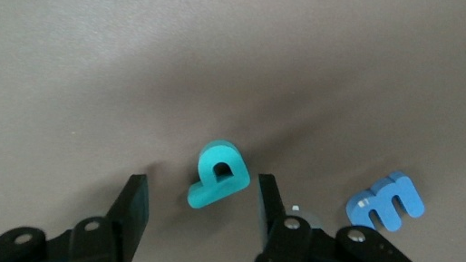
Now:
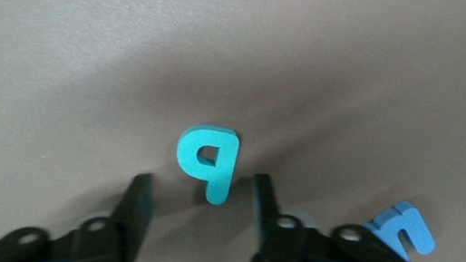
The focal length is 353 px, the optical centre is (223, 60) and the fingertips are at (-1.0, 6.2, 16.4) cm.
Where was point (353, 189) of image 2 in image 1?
[351, 162]
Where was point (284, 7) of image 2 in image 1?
out of view
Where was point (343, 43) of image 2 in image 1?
[342, 29]
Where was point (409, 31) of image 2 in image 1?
[403, 18]
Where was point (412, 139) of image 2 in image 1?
[405, 116]
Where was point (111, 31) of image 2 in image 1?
[134, 19]
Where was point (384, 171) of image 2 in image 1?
[380, 145]
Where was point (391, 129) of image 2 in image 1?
[386, 109]
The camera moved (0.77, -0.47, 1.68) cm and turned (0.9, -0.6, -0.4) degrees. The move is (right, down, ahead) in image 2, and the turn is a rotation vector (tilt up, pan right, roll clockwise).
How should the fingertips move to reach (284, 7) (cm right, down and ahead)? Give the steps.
Same point in image 1: out of view, so can't triangulate
Depth ≈ 15.7 cm
Right of the camera = (x - centre x) · depth / focal length = (284 - 223) · 15.7 / 353 = 2.7 cm
Down from the camera = (y - centre y) · depth / focal length = (7 - 60) · 15.7 / 353 = -2.4 cm
Offset = (right, down, depth) - fingertips = (2.7, -2.4, 15.7) - (-1.0, 6.2, 16.4) = (3.7, -8.6, -0.7) cm
If I closed now, would that point be between the fingertips? no
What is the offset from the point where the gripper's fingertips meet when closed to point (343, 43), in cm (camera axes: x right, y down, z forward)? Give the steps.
Same point in image 1: (342, 29)
Lens distortion: small
Without the rotation = (342, 29) rotated by (-0.9, 0.6, 0.4) degrees = (346, 35)
Disparity in y = 35 - 43 = -8 px, too small to triangulate
Depth ≈ 16.0 cm
Right of the camera = (x - centre x) · depth / focal length = (343 - 223) · 16.0 / 353 = 5.4 cm
Down from the camera = (y - centre y) · depth / focal length = (43 - 60) · 16.0 / 353 = -0.8 cm
Offset = (right, down, depth) - fingertips = (5.4, -0.8, 16.0) - (-1.0, 6.2, 16.4) = (6.4, -7.0, -0.4) cm
If I closed now, would that point be between the fingertips? no
